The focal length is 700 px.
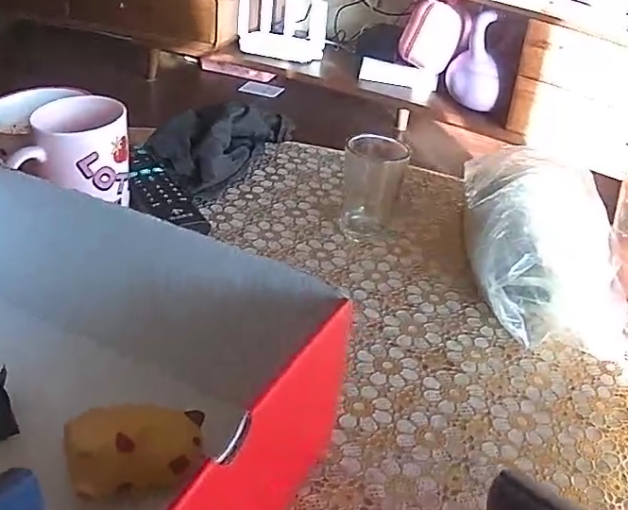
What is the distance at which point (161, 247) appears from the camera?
15.35 inches

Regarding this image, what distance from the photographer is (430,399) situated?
44.6 cm

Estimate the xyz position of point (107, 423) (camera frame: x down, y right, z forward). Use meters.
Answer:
(0.085, -0.104, 0.339)

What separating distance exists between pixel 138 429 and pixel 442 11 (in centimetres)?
157.6

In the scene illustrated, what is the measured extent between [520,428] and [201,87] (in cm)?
190.4

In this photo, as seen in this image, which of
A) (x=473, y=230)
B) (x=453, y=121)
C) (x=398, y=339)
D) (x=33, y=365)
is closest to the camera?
(x=33, y=365)

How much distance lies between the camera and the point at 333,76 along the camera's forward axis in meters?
1.90

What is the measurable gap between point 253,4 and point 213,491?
1907mm

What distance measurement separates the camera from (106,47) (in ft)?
7.72

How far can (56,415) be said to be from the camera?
39.4cm

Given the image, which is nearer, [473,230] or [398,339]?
[398,339]

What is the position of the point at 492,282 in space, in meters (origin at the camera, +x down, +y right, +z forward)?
(0.019, 0.129, 0.497)

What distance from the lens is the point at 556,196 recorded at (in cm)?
52.9

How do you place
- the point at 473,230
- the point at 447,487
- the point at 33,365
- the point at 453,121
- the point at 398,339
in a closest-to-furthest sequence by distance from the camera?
the point at 447,487
the point at 33,365
the point at 398,339
the point at 473,230
the point at 453,121

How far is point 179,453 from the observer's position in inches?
13.56

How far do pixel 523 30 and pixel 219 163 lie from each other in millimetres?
1233

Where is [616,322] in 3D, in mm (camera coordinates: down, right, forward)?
(48, 232, 504)

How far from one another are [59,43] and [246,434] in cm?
246.4

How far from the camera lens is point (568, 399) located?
0.46 metres

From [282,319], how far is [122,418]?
0.322 ft

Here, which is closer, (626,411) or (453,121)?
(626,411)

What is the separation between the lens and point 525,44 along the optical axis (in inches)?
61.88

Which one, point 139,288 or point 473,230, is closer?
point 139,288
